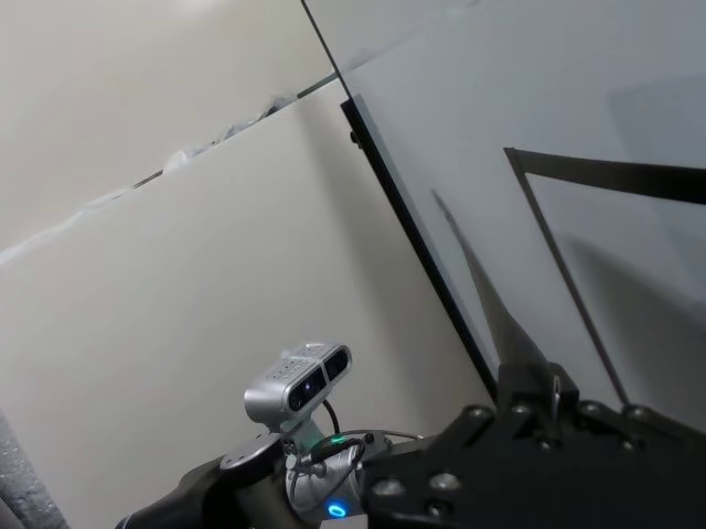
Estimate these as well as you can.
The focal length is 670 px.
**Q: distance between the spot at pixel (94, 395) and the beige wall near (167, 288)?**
It comes to 0.215 meters.

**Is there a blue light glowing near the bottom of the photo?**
Yes, a blue light is glowing near the bottom.

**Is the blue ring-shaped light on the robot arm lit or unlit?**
Lit

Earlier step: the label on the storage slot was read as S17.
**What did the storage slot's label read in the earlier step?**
The storage slot's label read S17.

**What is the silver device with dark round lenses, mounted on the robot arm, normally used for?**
Capturing images or sensing depth

